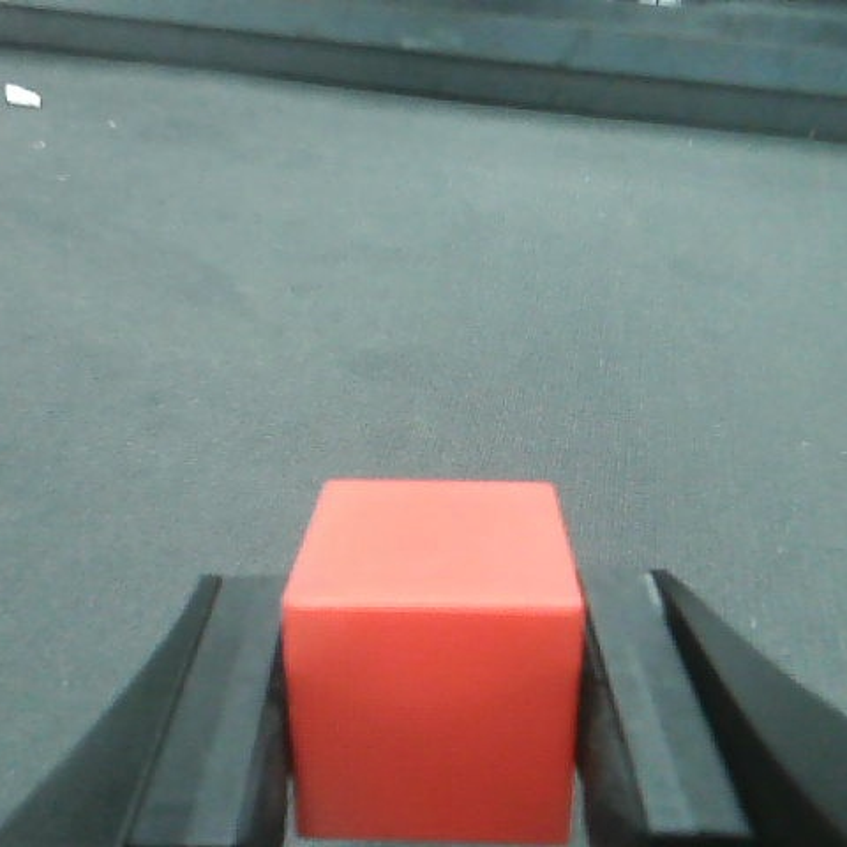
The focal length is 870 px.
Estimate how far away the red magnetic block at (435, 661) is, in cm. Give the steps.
True size ≈ 3.3 cm
Endpoints: (284, 659), (580, 663)
Apparent size = √((580 − 284)² + (663 − 659)²) = 296 px
Distance from the camera = focal length × true size / apparent size = 870 × 3.3 / 296 = 9.7 cm
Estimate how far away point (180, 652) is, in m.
0.10
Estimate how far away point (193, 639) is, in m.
0.10
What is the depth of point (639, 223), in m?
0.67
